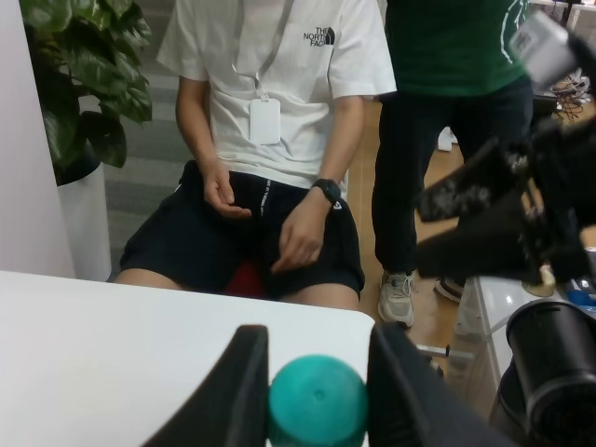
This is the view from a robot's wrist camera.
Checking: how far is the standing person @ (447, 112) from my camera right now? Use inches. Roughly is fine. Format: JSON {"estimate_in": 52}
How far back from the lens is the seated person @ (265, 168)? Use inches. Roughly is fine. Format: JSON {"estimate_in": 41}
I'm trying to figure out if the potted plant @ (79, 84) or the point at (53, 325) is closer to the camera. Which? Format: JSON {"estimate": "point at (53, 325)"}
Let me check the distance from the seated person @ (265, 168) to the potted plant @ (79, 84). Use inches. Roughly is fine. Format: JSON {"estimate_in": 14}
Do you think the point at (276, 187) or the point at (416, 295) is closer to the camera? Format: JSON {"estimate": "point at (276, 187)"}
